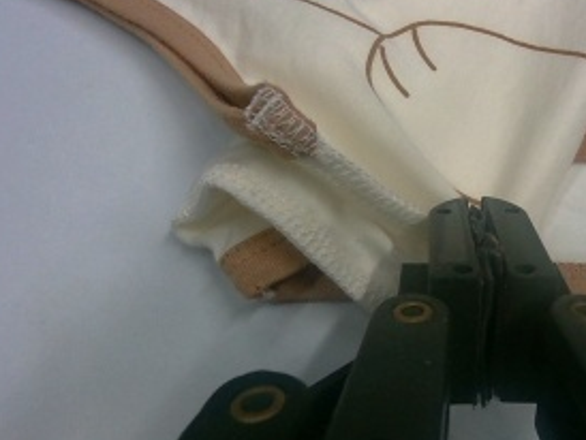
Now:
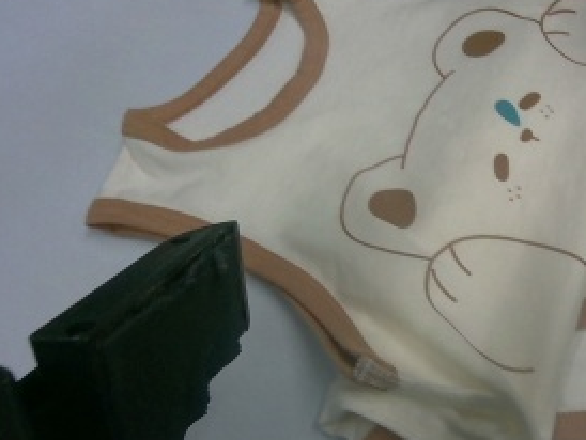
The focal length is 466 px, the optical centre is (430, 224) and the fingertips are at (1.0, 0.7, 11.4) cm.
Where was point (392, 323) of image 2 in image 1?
[311, 98]
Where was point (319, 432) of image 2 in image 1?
[175, 242]
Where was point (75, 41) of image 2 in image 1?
out of view
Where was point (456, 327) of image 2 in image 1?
[403, 128]
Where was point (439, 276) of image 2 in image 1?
[390, 59]
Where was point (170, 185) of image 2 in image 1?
out of view
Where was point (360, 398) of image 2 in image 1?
[243, 173]
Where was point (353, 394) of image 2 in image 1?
[236, 167]
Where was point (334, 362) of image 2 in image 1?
[213, 107]
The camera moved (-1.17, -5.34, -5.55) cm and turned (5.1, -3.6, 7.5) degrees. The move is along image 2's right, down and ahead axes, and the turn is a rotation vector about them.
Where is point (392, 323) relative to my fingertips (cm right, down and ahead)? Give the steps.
In image 1: (311, 98)
Lens distortion: small
Without the rotation = (311, 98) rotated by (-5.1, 3.6, -7.5) degrees = (331, 157)
Disparity in y = 157 − 323 = -166 px
Pixels from centre = 157 − 224 = -67 px
Depth = (focal length × move down − pixels from centre × move ahead) / disparity = (466 × (-5.34) − (-67) × (-5.55)) / (-166) = (-2488.44 − 371.85) / (-166) = -2860.29 / (-166) = 17.2 cm
Right of the camera = (x − centre x) × depth / focal length = (392 − 430) × 17.2 / 466 = -1.4 cm
Down from the camera = (y − centre y) × depth / focal length = (323 − 224) × 17.2 / 466 = 3.7 cm
Offset = (right, down, depth) − fingertips = (-1.4, 3.7, 17.2) − (1.0, 0.7, 11.4) = (-2.4, 3.0, 5.8) cm
Between the fingers? no
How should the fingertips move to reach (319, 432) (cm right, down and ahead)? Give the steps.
In image 1: (175, 242)
Lens distortion: small
Without the rotation = (175, 242) rotated by (-5.1, 3.6, -7.5) degrees = (216, 313)
Disparity in y = 313 − 432 = -119 px
Pixels from centre = 313 − 224 = 89 px
Depth = (focal length × move down − pixels from centre × move ahead) / disparity = (466 × (-5.34) − 89 × (-5.55)) / (-119) = (-2488.44 − (-493.95)) / (-119) = -1994.49 / (-119) = 16.8 cm
Right of the camera = (x − centre x) × depth / focal length = (319 − 430) × 16.8 / 466 = -4.0 cm
Down from the camera = (y − centre y) × depth / focal length = (432 − 224) × 16.8 / 466 = 7.5 cm
Offset = (right, down, depth) − fingertips = (-4.0, 7.5, 16.8) − (1.0, 0.7, 11.4) = (-5.0, 6.8, 5.4) cm
Between the fingers? no
